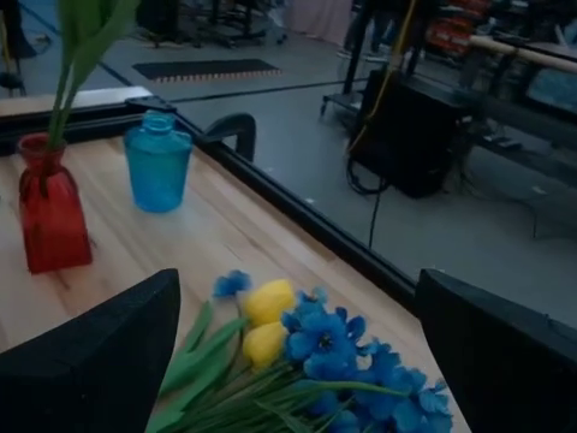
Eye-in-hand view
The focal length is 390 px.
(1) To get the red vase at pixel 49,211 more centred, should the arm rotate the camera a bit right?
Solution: no
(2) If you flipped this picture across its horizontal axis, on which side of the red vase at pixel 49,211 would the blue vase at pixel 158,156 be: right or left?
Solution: right
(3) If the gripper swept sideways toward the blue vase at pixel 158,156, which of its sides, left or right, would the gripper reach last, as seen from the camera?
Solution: left
